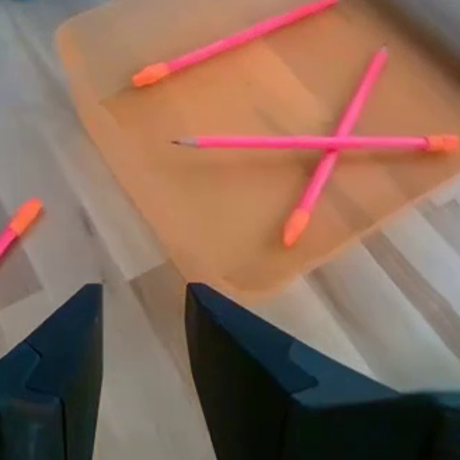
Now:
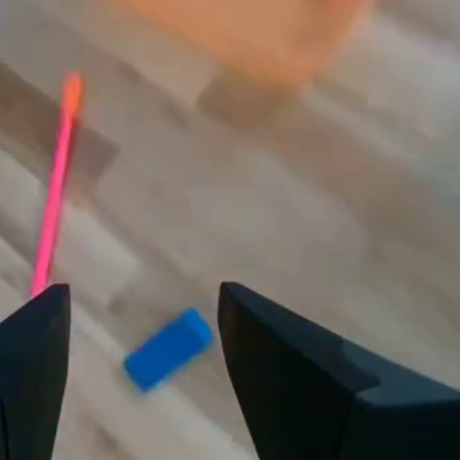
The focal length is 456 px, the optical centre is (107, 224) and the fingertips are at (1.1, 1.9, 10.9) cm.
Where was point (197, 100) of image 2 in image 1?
[133, 278]
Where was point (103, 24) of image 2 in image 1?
[83, 170]
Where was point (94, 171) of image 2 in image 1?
[8, 299]
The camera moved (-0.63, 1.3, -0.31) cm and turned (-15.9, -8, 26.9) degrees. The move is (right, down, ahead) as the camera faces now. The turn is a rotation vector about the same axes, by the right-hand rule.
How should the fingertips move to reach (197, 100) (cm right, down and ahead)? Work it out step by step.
Same point in image 1: (133, 278)
Lens distortion: small
Without the rotation = (133, 278) rotated by (15.9, 8, -26.9) degrees = (189, 121)
Disparity in y = 121 - 100 = 21 px
Pixels from centre = 121 - 224 = -103 px
Depth = (focal length × move down - pixels from centre × move ahead) / disparity = (456 × 1.3 - (-103) × (-0.31)) / 21 = (592.8 - 31.93) / 21 = 560.87 / 21 = 26.7 cm
Right of the camera = (x - centre x) × depth / focal length = (197 - 107) × 26.7 / 456 = 5.3 cm
Down from the camera = (y - centre y) × depth / focal length = (100 - 224) × 26.7 / 456 = -7.3 cm
From the fingertips = (right, down, depth) - fingertips = (5.3, -7.3, 26.7) - (1.1, 1.9, 10.9) = (4.2, -9.2, 15.8) cm
Would closing now pinch that exact spot? no
